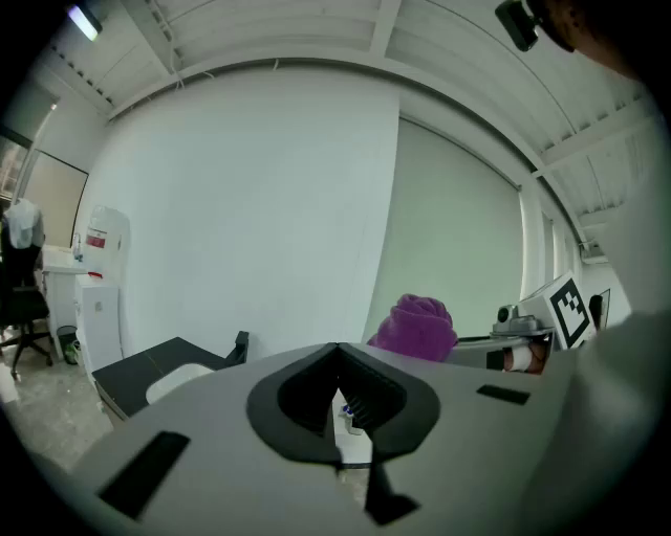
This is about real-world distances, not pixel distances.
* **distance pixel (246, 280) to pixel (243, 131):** 83.7 cm.
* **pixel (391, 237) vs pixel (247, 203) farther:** Pixel (391, 237).
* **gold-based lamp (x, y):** Can't see any gold-based lamp.
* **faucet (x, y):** (242, 347)
